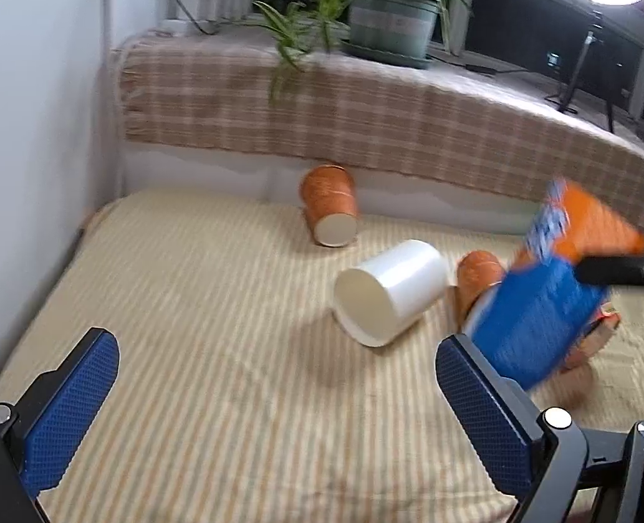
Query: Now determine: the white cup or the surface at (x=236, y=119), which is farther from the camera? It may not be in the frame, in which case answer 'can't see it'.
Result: The surface at (x=236, y=119).
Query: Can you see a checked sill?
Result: Yes.
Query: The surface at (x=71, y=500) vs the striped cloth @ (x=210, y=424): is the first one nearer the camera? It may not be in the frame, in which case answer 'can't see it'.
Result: Yes.
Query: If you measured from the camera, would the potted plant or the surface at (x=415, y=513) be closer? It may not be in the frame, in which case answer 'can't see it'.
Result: The surface at (x=415, y=513).
